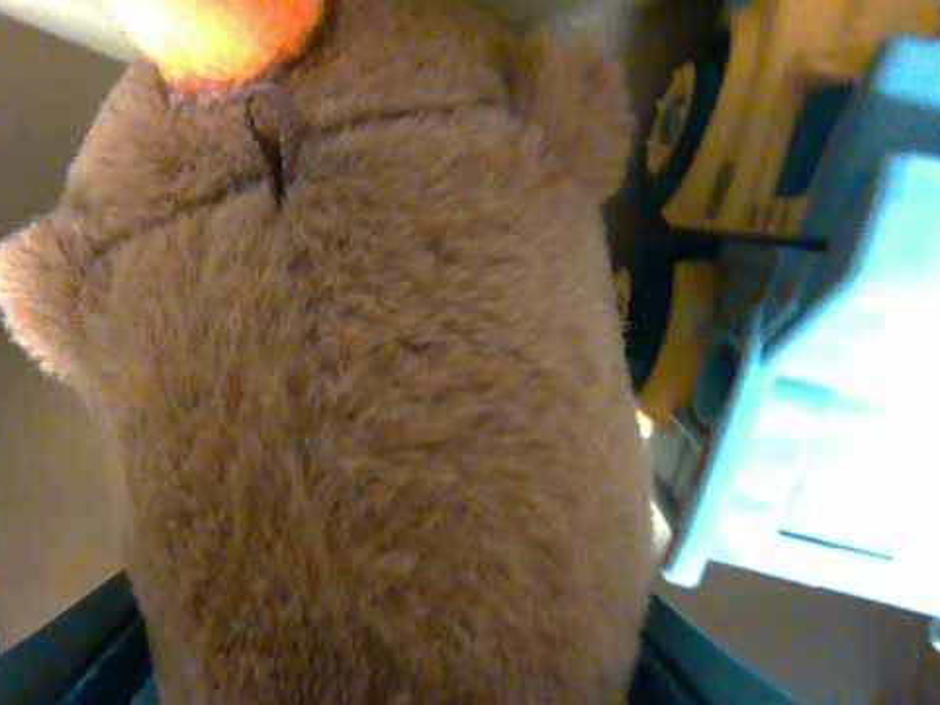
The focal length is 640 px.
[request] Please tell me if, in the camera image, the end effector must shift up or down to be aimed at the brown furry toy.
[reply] Move up in the image.
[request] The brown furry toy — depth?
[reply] Somewhere near 2.4 inches.
